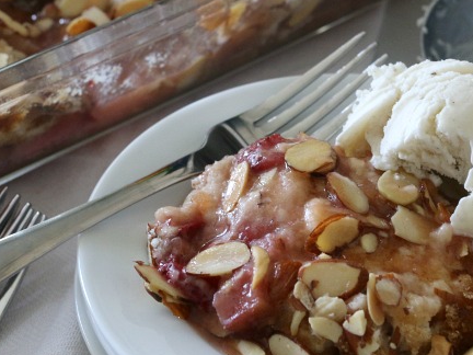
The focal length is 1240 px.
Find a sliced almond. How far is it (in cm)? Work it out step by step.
Pixel: (332, 277)
Endpoints: (298, 275), (366, 281)
Apparent size = √((366 - 298)² + (281 - 275)²) = 68 px
Actual size ≈ 1.8 cm
Distance from the camera = focal length × actual size / apparent size = 1240 × 1.8 / 68 = 32.8 cm
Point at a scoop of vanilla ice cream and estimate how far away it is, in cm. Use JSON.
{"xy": [454, 137], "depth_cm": 34.8}
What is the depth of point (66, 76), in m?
0.416
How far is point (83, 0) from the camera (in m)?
0.493
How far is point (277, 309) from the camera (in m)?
0.332
